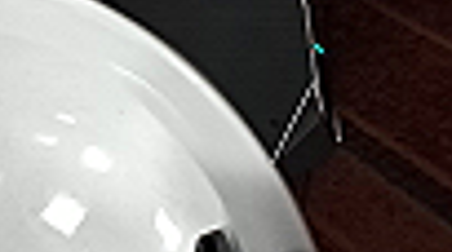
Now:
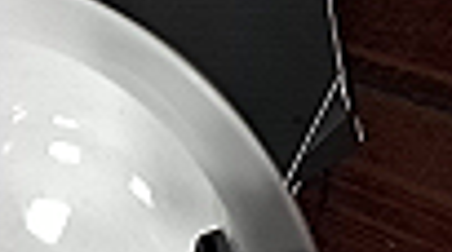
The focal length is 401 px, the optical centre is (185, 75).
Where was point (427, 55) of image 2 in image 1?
[414, 138]
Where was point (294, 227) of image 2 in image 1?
on the gripper
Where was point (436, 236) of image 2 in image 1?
out of view
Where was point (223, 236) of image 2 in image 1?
on the gripper
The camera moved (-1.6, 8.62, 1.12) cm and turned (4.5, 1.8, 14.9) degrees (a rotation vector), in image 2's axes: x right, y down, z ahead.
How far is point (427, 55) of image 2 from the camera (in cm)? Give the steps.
Same point in image 1: (414, 138)
Lens distortion: small
With the camera's turn undone = (414, 138) rotated by (-4.5, -1.8, -14.9) degrees = (412, 110)
Parallax in y = 110 - 55 = 55 px
Pixels from centre = 110 - 75 = 35 px
Depth = (focal length * move down - pixels from centre * move ahead) / parallax = (401 * 8.62 - 35 * 1.12) / 55 = (3456.62 - 39.2) / 55 = 3417.42 / 55 = 62.1 cm
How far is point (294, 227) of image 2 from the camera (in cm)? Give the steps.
Same point in image 1: it moves with the camera, so can't triangulate
Depth ≈ 10.4 cm
